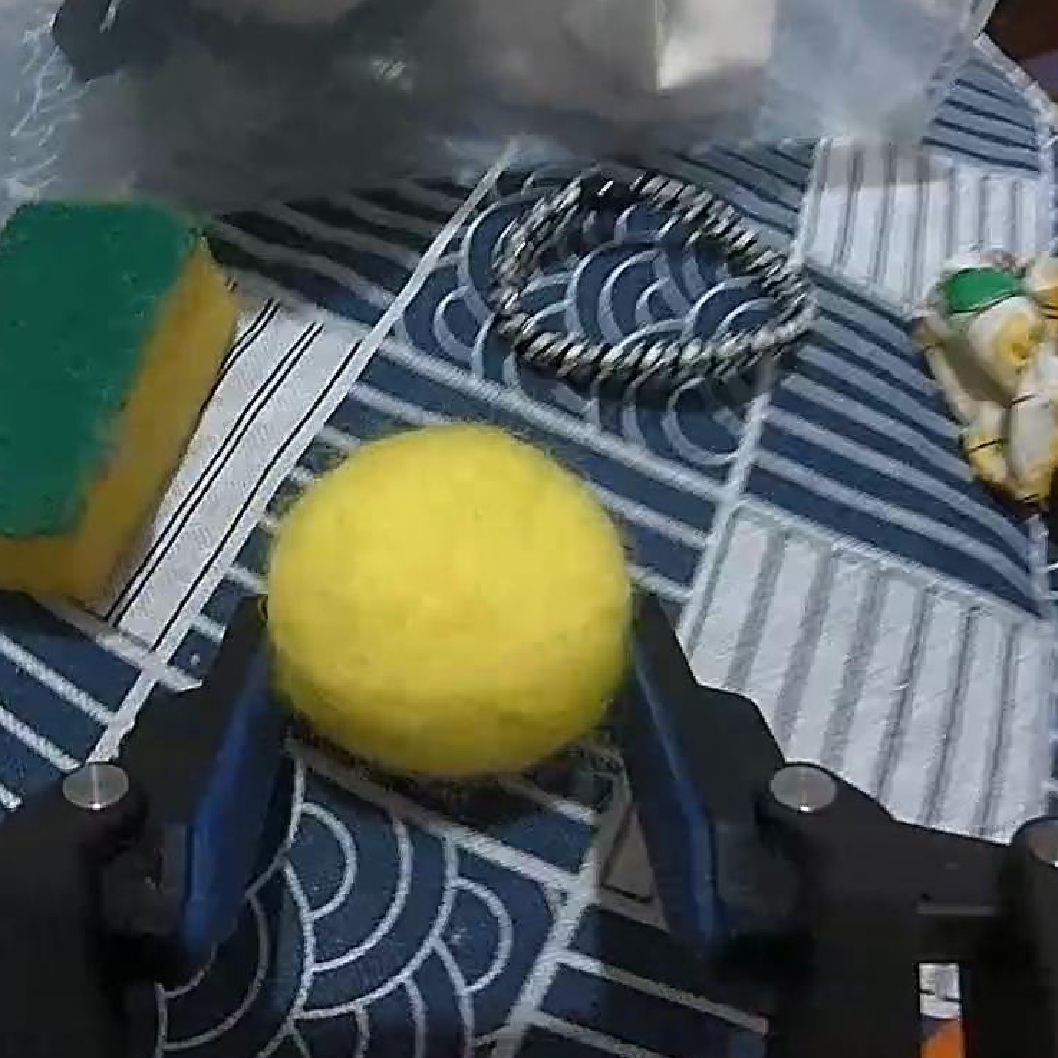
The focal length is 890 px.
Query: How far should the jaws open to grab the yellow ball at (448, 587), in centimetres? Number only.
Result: 5
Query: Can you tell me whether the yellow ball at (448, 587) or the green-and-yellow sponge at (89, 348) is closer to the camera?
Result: yellow ball
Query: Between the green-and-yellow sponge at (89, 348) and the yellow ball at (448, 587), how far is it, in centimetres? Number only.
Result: 7
